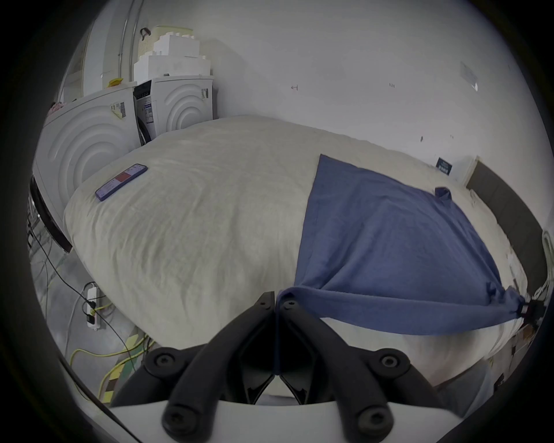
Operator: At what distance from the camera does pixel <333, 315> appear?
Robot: The distance from the camera to pixel <333, 315> is 5.5 inches.
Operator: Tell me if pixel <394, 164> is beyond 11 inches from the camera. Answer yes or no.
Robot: yes
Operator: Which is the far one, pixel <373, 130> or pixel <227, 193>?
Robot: In this photo, of pixel <373, 130> and pixel <227, 193>, the more distant one is pixel <373, 130>.
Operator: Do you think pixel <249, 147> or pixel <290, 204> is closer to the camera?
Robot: Of pixel <290, 204> and pixel <249, 147>, the one nearer the lens is pixel <290, 204>.
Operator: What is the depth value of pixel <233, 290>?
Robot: From the viewpoint of this photo, pixel <233, 290> is 6.5 inches away.
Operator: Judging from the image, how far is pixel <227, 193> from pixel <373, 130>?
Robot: Taking depth into account, pixel <227, 193> and pixel <373, 130> are 44.5 inches apart.
